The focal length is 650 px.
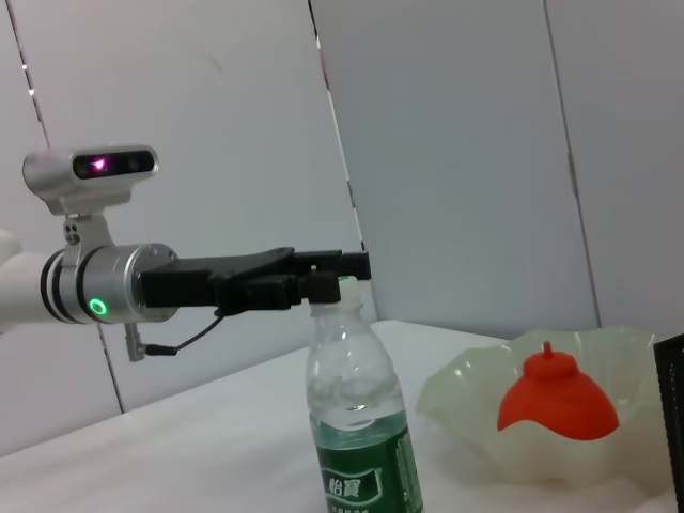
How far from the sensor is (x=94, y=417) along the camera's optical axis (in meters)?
0.826

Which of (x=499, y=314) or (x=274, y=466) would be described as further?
(x=499, y=314)

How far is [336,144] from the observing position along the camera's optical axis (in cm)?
99.5

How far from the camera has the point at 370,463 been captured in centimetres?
37.4

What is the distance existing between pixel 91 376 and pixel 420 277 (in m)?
0.458

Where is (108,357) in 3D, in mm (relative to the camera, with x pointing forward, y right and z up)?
(836, -309, -128)

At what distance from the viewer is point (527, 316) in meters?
0.791

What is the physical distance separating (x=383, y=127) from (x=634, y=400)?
51.7cm

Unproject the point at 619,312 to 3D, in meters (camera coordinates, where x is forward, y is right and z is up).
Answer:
(0.686, 0.284, -0.057)

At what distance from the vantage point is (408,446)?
1.288 ft

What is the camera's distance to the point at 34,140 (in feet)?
2.556

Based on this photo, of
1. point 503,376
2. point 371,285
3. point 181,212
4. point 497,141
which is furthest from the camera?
point 371,285

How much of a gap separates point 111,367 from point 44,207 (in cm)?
21.6

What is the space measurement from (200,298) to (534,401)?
24.6 centimetres

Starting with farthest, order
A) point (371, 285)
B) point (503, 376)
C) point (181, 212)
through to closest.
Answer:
1. point (371, 285)
2. point (181, 212)
3. point (503, 376)

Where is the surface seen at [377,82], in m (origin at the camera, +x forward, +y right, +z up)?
(0.893, 0.039, 0.241)

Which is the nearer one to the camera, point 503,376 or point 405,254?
point 503,376

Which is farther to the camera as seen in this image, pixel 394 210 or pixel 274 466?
pixel 394 210

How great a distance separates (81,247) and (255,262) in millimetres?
133

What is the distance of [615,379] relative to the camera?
55.2 cm

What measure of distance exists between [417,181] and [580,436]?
0.496 m

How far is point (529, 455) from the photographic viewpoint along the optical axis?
43.5 cm

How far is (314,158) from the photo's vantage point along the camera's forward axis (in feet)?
3.203
